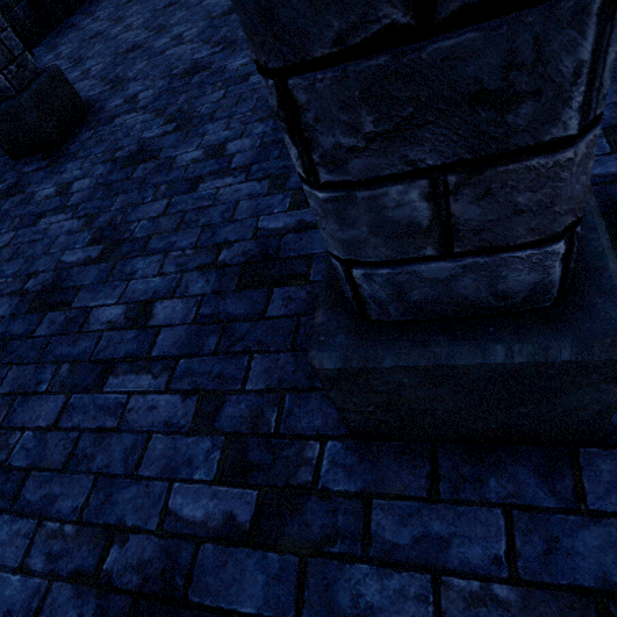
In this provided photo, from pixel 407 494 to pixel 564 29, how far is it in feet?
3.82

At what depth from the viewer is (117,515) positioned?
155 cm

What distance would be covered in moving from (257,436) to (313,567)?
491 millimetres

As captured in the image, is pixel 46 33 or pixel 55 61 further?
pixel 46 33

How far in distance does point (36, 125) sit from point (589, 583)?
520 centimetres

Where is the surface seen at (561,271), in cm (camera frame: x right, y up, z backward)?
(52, 7, -92)

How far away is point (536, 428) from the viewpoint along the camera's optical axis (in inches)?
46.2

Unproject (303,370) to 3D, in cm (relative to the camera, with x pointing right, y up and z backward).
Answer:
(-2, -25, -172)

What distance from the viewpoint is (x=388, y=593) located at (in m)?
1.15

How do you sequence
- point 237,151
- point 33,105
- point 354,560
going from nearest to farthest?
point 354,560 < point 237,151 < point 33,105

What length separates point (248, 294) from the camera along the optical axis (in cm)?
211

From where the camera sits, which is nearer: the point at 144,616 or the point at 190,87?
the point at 144,616

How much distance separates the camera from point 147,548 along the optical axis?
144 centimetres

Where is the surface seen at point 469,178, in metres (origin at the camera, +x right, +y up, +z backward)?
(0.27, 0.21, -0.75)

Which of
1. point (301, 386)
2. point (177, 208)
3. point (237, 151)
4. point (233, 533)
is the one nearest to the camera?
point (233, 533)

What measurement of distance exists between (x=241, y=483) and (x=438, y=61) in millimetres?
1352

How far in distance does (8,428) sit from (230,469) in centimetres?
128

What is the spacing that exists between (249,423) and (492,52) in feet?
4.51

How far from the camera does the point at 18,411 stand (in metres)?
2.10

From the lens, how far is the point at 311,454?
1.48 meters

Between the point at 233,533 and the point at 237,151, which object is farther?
the point at 237,151

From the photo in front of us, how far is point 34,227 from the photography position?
11.2 feet

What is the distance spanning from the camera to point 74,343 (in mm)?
2303
